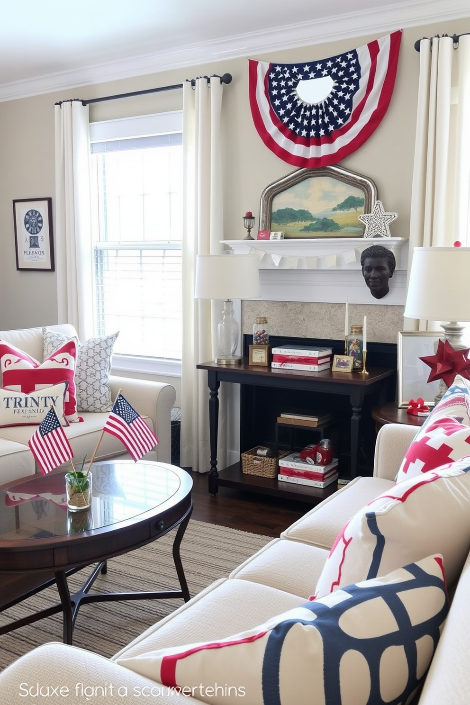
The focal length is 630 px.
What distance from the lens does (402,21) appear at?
341 cm

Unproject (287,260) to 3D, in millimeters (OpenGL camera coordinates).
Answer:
(317, 559, -3834)

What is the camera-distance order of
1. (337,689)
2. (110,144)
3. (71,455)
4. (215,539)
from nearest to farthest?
(337,689)
(71,455)
(215,539)
(110,144)

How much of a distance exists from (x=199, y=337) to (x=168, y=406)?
0.62 metres

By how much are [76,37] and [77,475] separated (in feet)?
10.1

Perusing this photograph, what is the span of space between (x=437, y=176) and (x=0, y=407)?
2559 millimetres

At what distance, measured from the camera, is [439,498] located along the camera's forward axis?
1116mm

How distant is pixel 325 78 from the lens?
12.0ft

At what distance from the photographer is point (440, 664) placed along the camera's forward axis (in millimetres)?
804

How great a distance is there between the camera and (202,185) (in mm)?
4047

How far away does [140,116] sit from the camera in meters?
4.44

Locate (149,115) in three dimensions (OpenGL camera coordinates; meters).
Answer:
(-0.59, 1.65, -4.39)

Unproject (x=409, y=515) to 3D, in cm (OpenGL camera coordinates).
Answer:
(30, -28, -109)

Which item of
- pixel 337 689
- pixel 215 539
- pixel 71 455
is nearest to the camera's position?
pixel 337 689

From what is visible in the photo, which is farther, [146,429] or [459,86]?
[459,86]

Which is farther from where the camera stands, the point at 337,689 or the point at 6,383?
the point at 6,383

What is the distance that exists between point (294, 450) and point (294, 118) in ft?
6.64

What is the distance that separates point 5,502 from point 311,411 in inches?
81.4

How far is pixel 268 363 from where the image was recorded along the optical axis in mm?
3736

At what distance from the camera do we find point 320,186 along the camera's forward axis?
12.3ft

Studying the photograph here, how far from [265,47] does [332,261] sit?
1407 millimetres

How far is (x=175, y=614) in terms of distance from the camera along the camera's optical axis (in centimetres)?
157

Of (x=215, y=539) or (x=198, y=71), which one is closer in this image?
(x=215, y=539)
